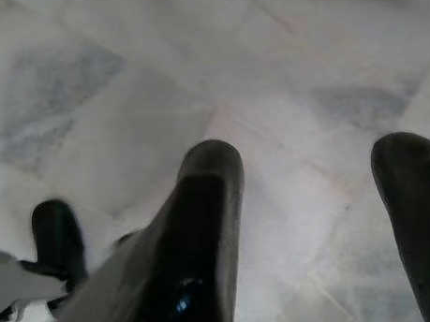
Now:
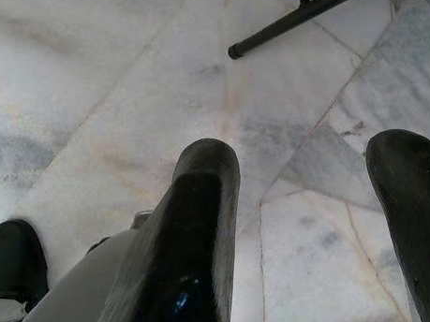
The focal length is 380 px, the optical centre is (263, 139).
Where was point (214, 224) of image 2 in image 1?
on the gripper
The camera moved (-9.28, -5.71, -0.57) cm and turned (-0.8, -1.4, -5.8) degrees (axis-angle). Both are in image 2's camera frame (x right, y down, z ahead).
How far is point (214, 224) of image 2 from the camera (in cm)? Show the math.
Match in image 1: it moves with the camera, so can't triangulate
Depth ~ 6.5 cm
